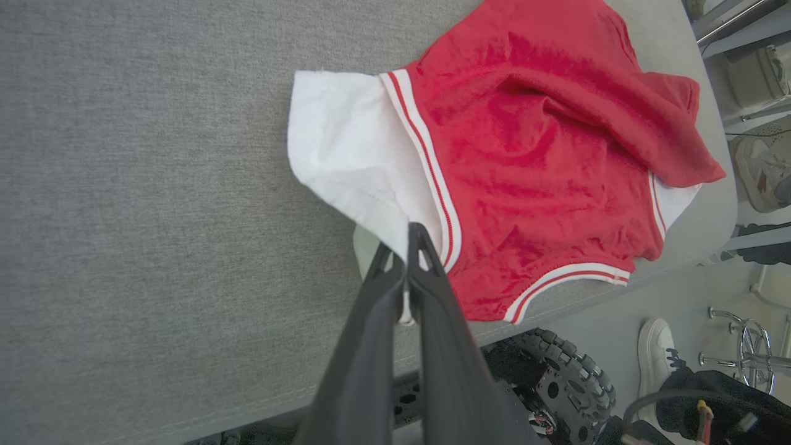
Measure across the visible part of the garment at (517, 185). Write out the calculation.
True size ≈ 20.5 cm
Edge pixels: (456, 26), (555, 284)
Apparent size = sqrt((555 - 456)^2 + (284 - 26)^2) = 276 px
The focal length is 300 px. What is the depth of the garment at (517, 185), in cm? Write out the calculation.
Depth = focal length * true size / apparent size = 300 * 20.5 / 276 = 22.3 cm
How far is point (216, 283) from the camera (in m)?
0.148
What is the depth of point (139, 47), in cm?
13.8
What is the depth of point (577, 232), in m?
0.235
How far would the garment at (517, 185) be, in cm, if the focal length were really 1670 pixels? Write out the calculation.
Depth = focal length * true size / apparent size = 1670 * 20.5 / 276 = 124.0 cm
